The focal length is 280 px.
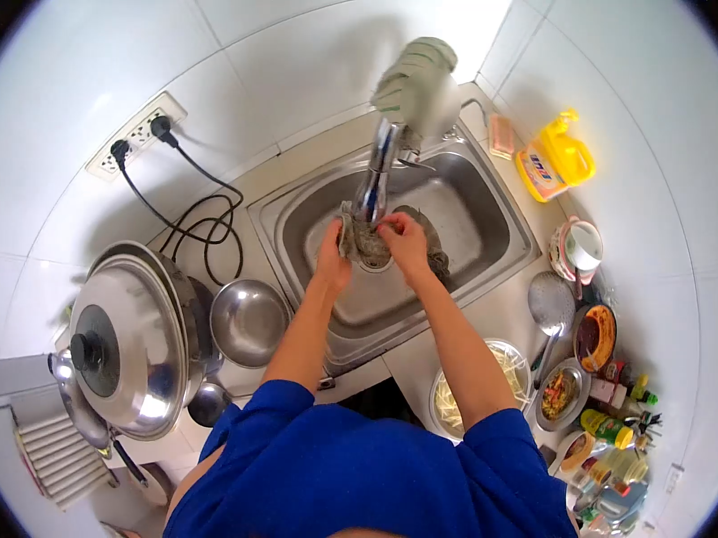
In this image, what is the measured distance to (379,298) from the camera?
76.8 centimetres

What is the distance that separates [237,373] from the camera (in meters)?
0.610

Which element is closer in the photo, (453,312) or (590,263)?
(453,312)

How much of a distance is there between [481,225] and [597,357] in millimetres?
497

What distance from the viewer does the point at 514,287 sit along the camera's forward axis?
0.562 m

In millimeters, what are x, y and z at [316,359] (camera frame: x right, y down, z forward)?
(-63, 132, 386)

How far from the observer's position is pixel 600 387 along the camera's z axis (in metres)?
0.480

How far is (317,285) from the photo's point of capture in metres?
0.424

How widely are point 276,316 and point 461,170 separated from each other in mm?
552

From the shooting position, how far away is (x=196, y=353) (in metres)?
0.357

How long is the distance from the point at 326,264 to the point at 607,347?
29.73 inches

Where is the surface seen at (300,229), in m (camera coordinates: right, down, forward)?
(-0.167, -0.114, 0.769)

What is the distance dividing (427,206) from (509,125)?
0.341 m

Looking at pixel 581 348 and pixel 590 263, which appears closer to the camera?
pixel 590 263

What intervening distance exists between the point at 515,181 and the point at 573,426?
2.308ft

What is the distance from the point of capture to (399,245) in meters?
0.405

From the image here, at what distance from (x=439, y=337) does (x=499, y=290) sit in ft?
1.006

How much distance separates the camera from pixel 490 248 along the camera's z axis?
0.678m

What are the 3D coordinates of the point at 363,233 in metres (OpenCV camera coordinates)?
(0.008, -0.058, 0.451)

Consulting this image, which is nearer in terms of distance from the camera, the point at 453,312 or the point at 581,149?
the point at 453,312

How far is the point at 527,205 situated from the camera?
1.893 ft

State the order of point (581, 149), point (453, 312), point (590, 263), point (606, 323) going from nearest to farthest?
point (453, 312), point (581, 149), point (590, 263), point (606, 323)

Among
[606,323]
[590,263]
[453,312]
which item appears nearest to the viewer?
[453,312]
